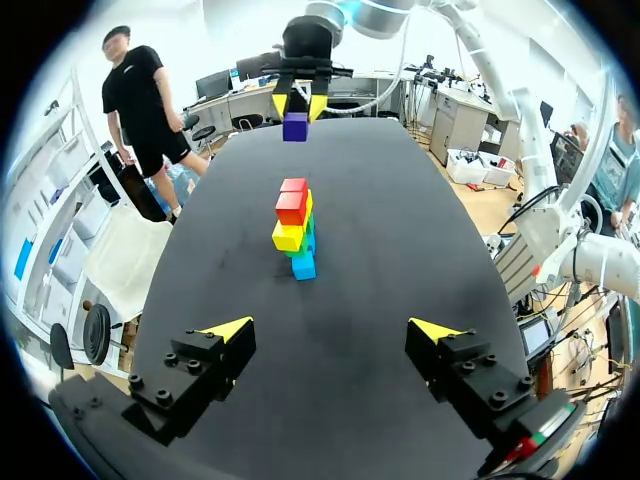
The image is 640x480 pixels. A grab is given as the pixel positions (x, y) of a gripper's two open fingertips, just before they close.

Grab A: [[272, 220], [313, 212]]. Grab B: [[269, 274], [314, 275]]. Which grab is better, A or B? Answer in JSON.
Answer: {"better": "A", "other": "misses"}

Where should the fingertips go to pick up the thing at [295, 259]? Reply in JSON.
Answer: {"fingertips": [[272, 217], [313, 215]]}

